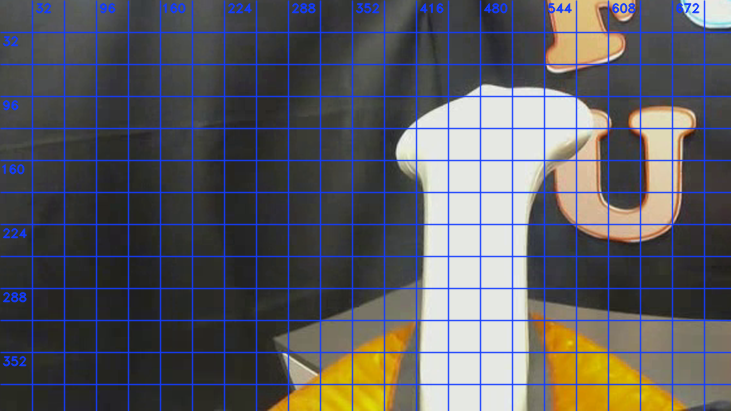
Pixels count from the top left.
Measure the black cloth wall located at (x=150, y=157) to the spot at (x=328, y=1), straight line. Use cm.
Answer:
54.8
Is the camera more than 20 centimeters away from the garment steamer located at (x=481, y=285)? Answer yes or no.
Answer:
no
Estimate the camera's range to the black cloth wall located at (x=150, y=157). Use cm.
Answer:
66.4
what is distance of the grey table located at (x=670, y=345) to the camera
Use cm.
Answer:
36.6
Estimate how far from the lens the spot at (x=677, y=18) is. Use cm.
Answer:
57.9
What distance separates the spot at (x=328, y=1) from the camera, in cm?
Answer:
85.7
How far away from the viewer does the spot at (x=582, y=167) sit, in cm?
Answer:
82.2
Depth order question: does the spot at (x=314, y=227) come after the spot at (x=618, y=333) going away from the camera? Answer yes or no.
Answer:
yes
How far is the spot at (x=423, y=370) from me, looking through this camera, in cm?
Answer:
11.0
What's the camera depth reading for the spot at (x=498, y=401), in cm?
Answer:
9.4
